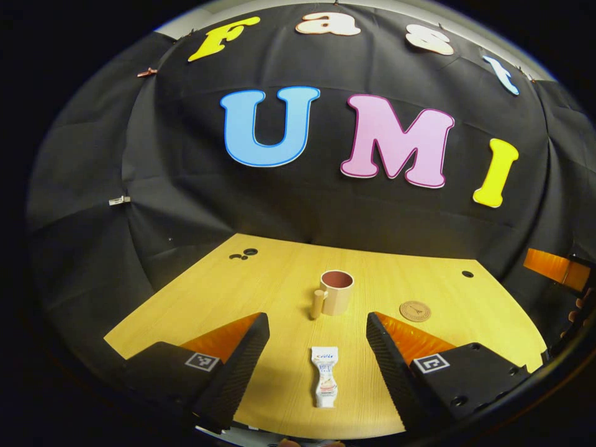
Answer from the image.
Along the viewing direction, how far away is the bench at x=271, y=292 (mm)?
488 millimeters
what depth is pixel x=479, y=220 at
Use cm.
51 centimeters
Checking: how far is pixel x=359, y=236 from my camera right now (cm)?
68 centimeters
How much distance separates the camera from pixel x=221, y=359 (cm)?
8 centimeters
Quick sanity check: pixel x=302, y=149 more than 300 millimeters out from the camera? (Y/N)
Y
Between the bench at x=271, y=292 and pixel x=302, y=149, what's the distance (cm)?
48 centimeters
